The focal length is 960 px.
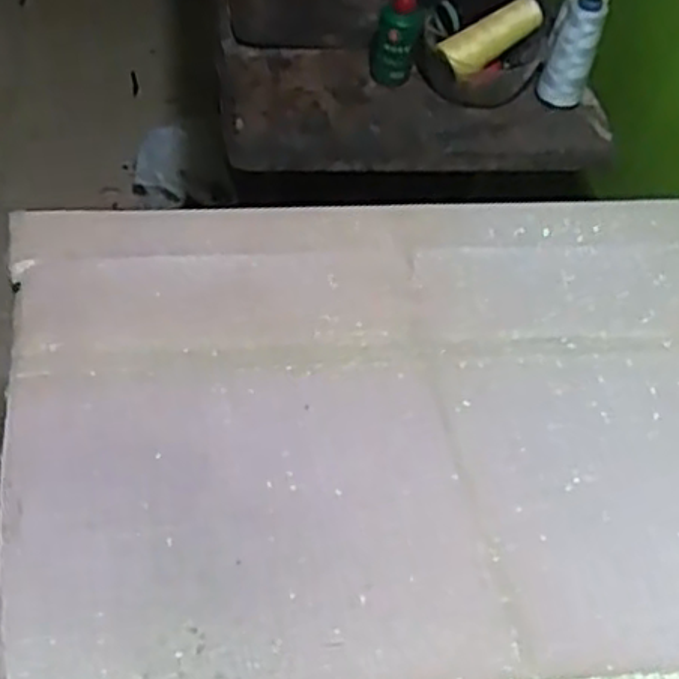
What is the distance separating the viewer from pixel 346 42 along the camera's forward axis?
103.2 centimetres

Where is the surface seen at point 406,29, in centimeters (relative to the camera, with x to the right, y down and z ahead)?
(6.6, -30.8, 95.3)

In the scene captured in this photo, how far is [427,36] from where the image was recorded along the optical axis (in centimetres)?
97.2

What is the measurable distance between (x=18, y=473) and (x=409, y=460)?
279mm

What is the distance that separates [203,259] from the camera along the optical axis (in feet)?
2.62

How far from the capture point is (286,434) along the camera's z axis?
707 mm

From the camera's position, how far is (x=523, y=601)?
64.5 centimetres

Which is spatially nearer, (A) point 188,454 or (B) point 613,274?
(A) point 188,454

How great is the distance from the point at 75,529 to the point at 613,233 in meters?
0.53

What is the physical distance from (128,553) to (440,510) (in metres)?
0.22

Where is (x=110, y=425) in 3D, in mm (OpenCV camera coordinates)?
(-166, 63, 688)

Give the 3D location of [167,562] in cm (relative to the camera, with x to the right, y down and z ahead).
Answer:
(-11.3, 14.6, 62.7)

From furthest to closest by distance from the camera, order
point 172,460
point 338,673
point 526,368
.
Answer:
1. point 526,368
2. point 172,460
3. point 338,673

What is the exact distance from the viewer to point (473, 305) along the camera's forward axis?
2.624 ft

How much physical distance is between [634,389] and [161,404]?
0.37 metres

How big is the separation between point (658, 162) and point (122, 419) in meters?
0.59

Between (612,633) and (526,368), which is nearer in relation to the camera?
(612,633)

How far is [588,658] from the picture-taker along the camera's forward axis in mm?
621

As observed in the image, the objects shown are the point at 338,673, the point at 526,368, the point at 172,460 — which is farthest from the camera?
the point at 526,368

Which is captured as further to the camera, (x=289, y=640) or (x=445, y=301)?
(x=445, y=301)

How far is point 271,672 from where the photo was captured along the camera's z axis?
0.59 meters

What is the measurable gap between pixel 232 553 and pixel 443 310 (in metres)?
0.28

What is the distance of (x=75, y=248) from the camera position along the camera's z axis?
78.5cm
